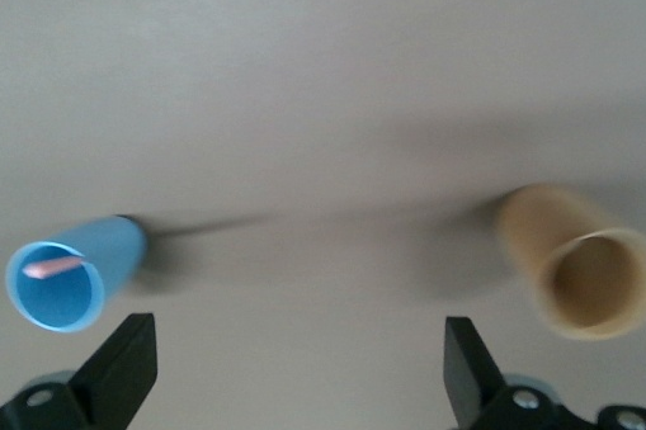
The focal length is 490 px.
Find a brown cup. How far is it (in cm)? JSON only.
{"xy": [595, 274], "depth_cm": 39.4}
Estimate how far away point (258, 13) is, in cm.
44.0
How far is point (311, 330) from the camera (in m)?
0.49
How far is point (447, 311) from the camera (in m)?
0.48
